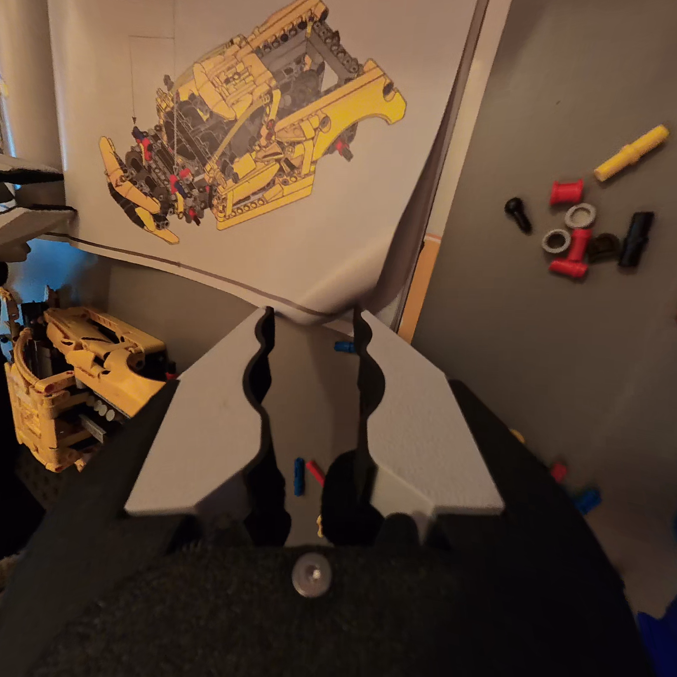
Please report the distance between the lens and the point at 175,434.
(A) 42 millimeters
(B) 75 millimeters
B
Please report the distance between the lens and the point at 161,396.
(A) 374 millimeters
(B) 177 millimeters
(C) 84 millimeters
C
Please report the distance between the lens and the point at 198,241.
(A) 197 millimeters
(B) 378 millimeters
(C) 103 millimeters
A
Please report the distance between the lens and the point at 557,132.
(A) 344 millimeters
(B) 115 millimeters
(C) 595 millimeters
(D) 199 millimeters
B
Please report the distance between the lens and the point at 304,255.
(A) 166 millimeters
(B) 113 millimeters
A
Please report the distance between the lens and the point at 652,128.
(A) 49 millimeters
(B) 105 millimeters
B
